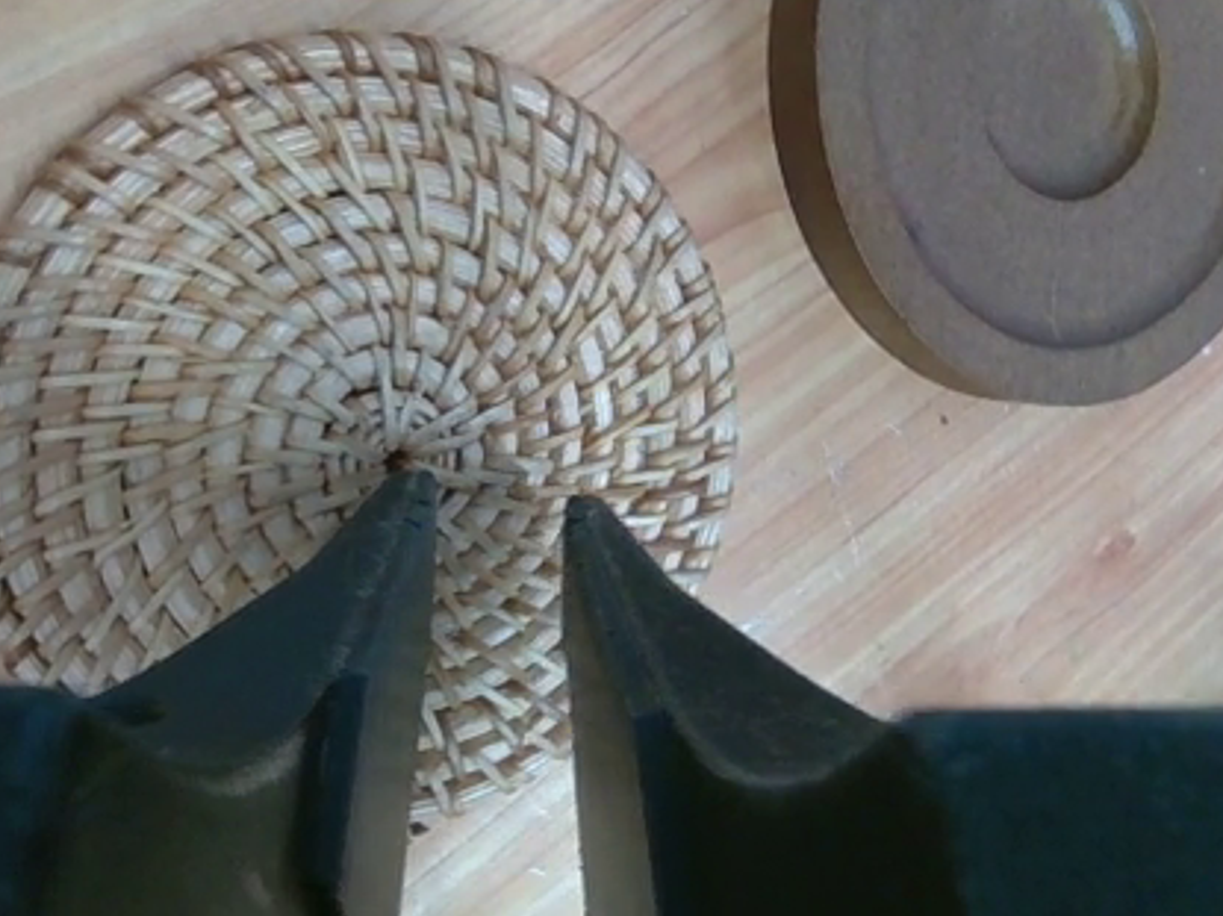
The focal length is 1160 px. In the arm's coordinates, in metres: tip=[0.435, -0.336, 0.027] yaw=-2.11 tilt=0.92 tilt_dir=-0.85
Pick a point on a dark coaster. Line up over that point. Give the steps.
Dark coaster: at (1050, 48)
Spot straight below the gripper: (471, 502)
Offset right in the picture ≈ 0.099 m
Offset up in the picture ≈ 0.072 m
Picture right, in the arm's axes = (cos(yaw), sin(yaw)) = (cos(-2.11), sin(-2.11)) = (-0.513, -0.858)
Picture up, in the arm's axes = (-sin(yaw), cos(yaw)) = (0.858, -0.513)
Move = offset right · picture right + offset up · picture up = 0.099 · (-0.513, -0.858) + 0.072 · (0.858, -0.513) = (0.011, -0.122) m
Target = tip + move = (0.435, -0.336) + (0.011, -0.122) = (0.446, -0.458) m
Length of the move = √(0.011² + (-0.122)²) = 0.122 m
Lined up already (within 0.02 m)? 0.122 ≥ 0.02, so no
